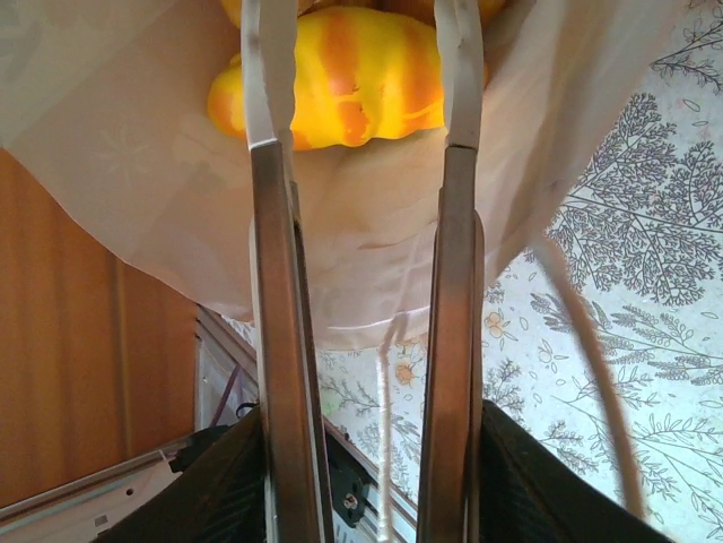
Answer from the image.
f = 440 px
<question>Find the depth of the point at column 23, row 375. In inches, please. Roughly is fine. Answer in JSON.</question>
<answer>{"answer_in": 22}</answer>
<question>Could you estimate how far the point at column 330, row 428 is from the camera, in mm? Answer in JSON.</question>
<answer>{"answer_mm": 470}</answer>
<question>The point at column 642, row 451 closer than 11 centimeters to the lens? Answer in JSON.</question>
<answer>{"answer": false}</answer>
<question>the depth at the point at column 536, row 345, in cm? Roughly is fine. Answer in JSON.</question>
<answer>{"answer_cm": 28}</answer>
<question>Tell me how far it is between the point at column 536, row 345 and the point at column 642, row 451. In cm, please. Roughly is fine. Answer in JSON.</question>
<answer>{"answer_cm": 8}</answer>
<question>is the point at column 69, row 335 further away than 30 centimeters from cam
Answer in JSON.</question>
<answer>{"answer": true}</answer>
